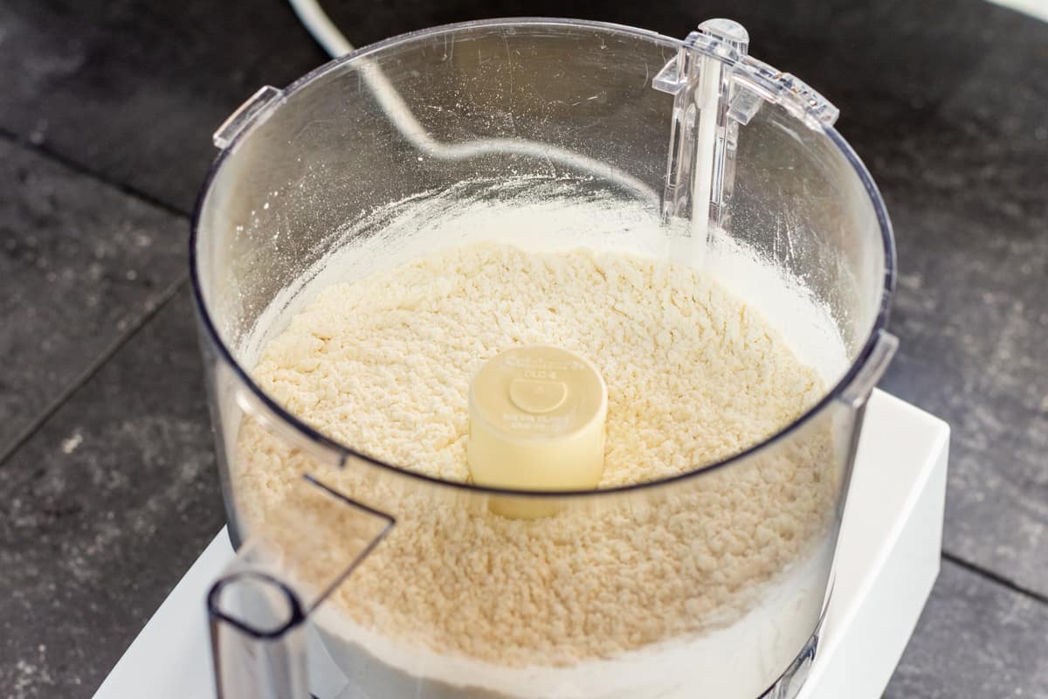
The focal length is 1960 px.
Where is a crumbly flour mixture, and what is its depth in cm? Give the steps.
Position in the image: (568, 555)
Edge pixels: (245, 425), (832, 492)
Size in the image = √((832 − 245)² + (492 − 425)²) = 591 px
Actual size ≈ 17.6 cm
Distance from the camera = focal length × actual size / size in the image = 1960 × 17.6 / 591 = 58.4 cm
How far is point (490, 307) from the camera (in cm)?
63.5
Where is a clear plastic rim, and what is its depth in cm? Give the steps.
Position in the image: (535, 494)
Edge pixels: (189, 268), (886, 294)
Size in the image = √((886 − 189)² + (294 − 268)²) = 697 px
Actual size ≈ 19.3 cm
Distance from the camera = focal length × actual size / size in the image = 1960 × 19.3 / 697 = 54.3 cm
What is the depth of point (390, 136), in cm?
65.1
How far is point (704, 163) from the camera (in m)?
0.647
